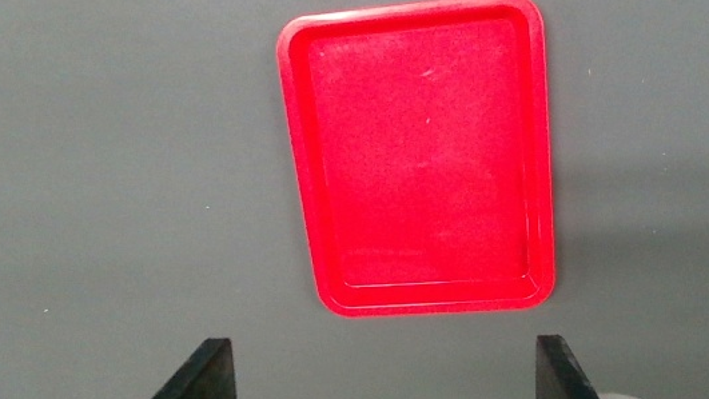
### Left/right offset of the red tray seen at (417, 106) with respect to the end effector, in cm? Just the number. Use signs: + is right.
+0.7

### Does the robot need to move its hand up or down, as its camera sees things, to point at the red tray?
up

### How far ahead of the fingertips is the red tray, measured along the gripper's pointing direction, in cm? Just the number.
39.4

